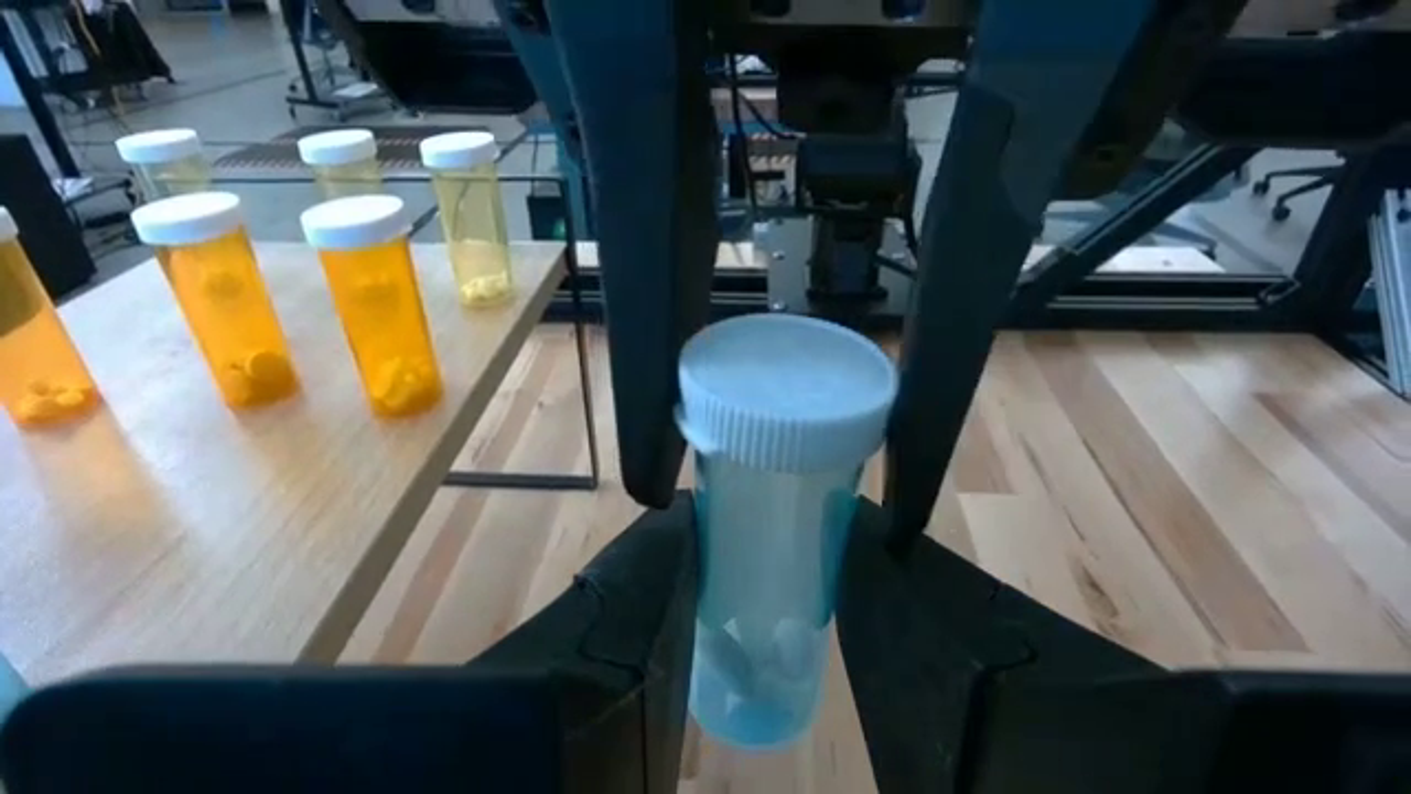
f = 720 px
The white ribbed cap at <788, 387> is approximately 1.0 in in width.
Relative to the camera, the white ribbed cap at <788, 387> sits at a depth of 3.3 in.
